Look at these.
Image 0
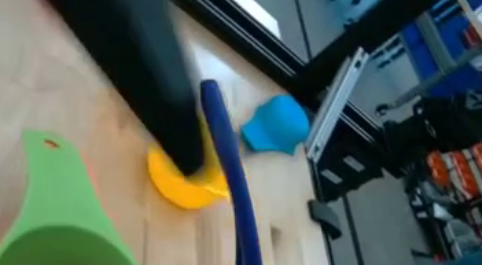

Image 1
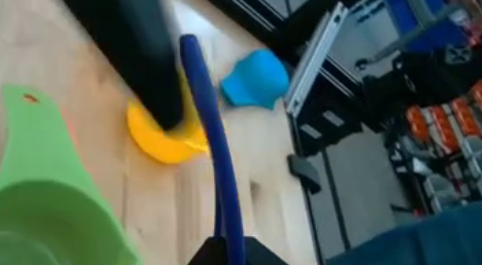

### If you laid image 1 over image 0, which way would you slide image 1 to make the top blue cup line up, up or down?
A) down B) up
A

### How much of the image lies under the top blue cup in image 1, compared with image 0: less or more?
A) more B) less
A

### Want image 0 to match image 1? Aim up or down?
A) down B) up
A

